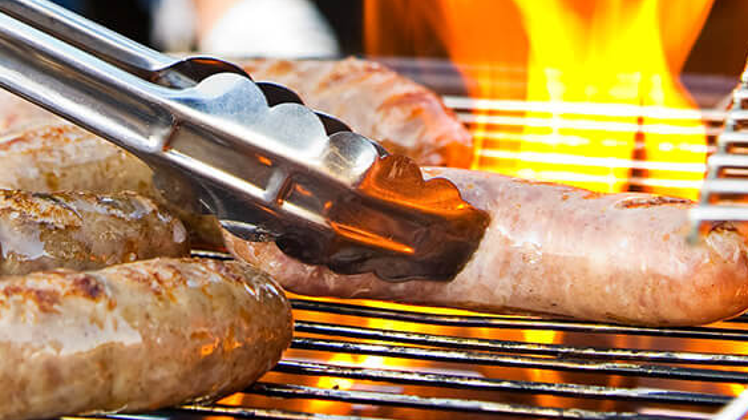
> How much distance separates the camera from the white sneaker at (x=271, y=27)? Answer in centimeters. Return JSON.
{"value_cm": 243.7}
